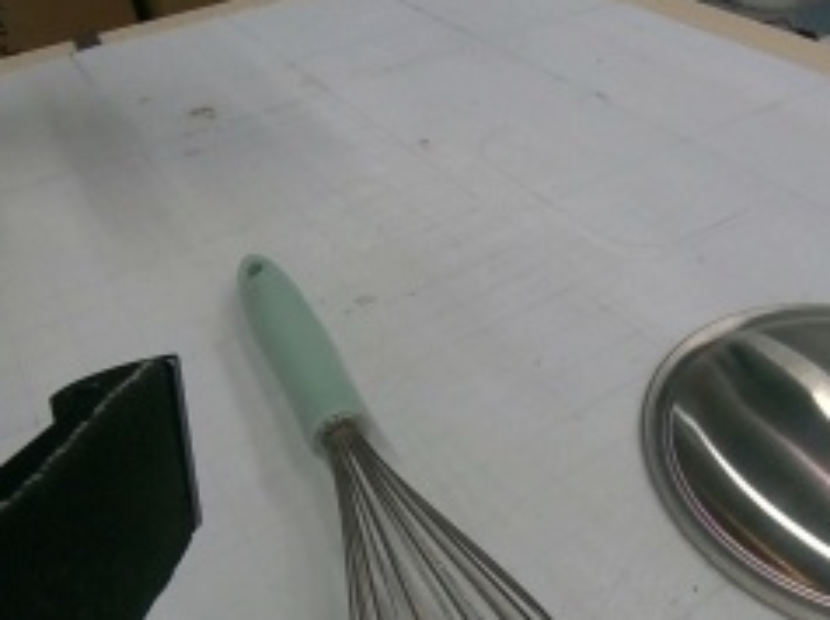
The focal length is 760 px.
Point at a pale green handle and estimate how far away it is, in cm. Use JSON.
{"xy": [287, 329], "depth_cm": 28.0}
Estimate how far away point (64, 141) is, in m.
0.465
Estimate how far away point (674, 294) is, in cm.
31.9
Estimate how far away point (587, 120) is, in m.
0.445
